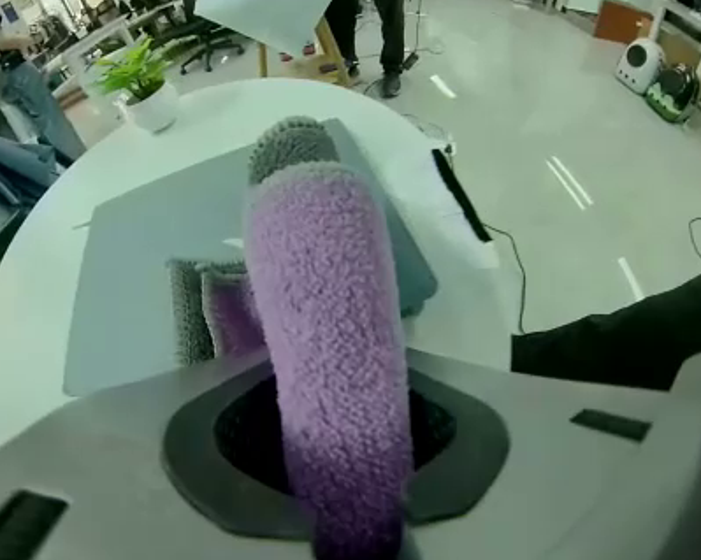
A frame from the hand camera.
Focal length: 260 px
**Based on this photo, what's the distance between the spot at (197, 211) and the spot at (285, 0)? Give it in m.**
about 0.805m

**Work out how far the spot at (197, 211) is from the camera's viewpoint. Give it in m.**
about 0.152m

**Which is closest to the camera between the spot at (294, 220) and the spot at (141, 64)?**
the spot at (294, 220)

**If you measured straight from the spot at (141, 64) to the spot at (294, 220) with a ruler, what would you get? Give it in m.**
about 0.275m

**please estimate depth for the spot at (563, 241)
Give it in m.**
about 0.873m

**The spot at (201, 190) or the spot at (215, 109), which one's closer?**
the spot at (201, 190)

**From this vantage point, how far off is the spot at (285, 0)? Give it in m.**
about 0.470m

